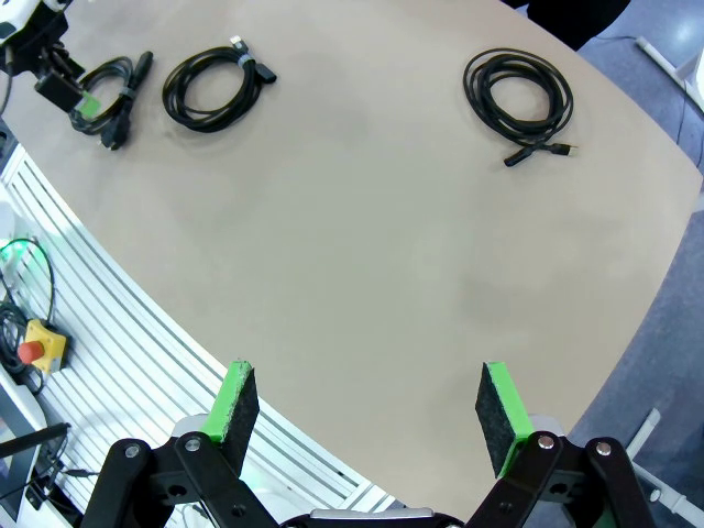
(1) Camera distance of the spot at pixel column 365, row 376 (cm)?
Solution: The camera sees the spot at pixel column 365, row 376 at a depth of 42.1 cm.
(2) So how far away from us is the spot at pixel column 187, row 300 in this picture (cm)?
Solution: Along the camera's viewing axis, the spot at pixel column 187, row 300 is 44.0 cm out.
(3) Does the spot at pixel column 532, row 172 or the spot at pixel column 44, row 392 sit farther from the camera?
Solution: As for the spot at pixel column 532, row 172 and the spot at pixel column 44, row 392, the farther away is the spot at pixel column 44, row 392.
